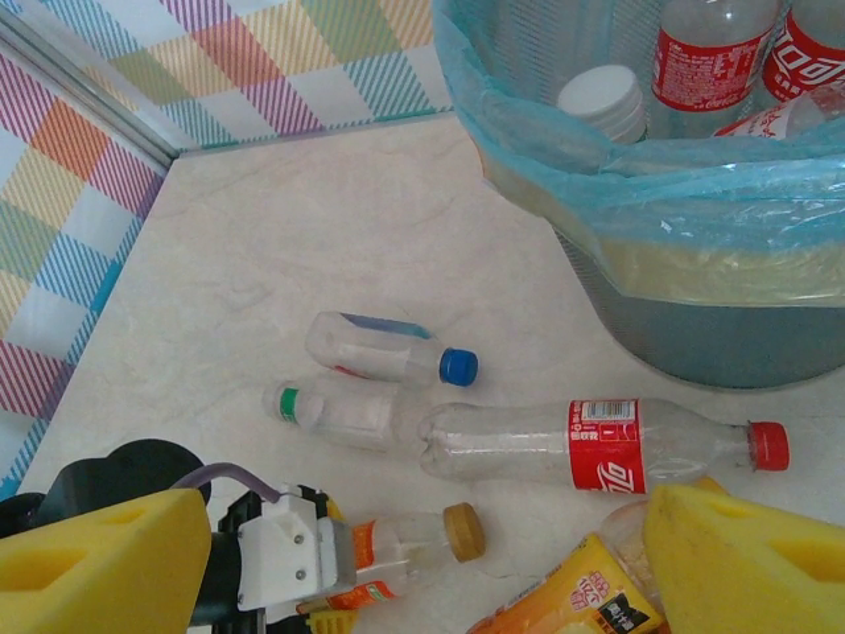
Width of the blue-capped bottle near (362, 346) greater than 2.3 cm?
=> yep
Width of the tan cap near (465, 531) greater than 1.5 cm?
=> yep
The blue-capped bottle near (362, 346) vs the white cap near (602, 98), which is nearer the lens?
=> white cap
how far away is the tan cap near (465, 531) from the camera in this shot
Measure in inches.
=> 14.7
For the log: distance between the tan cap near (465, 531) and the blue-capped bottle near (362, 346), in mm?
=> 179
